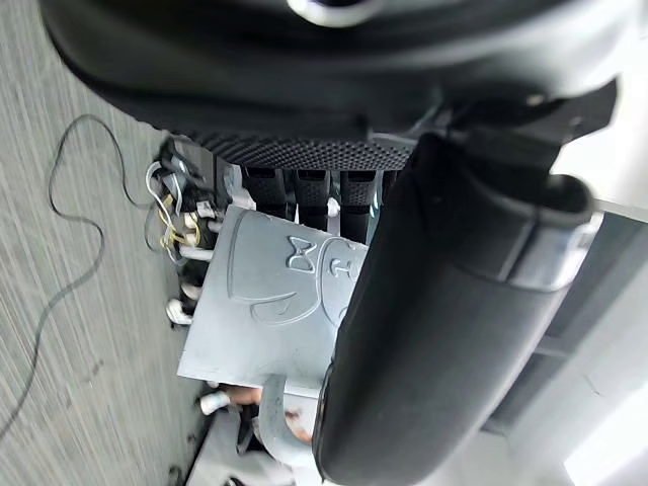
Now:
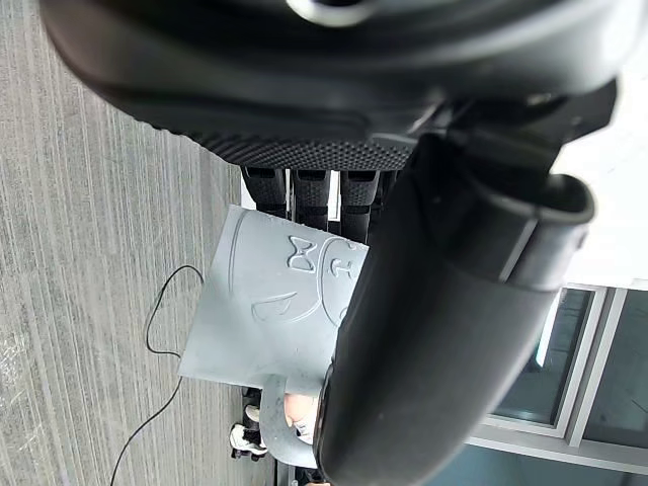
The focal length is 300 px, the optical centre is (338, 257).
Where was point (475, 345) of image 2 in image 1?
on the gripper
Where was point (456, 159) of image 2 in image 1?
on the gripper
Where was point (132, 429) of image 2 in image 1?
[51, 295]
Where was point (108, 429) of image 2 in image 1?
[23, 294]
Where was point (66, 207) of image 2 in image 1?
out of view
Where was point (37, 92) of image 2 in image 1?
out of view
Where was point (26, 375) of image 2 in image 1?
out of view
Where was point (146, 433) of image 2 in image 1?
[69, 301]
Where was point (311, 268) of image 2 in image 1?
moved
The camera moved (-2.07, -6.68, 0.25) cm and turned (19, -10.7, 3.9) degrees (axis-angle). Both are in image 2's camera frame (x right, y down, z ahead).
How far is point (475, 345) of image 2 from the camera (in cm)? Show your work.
Match in image 1: it moves with the camera, so can't triangulate
Depth ≈ 4.5 cm
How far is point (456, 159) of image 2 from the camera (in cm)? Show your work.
Match in image 1: it moves with the camera, so can't triangulate
Depth ≈ 4.4 cm
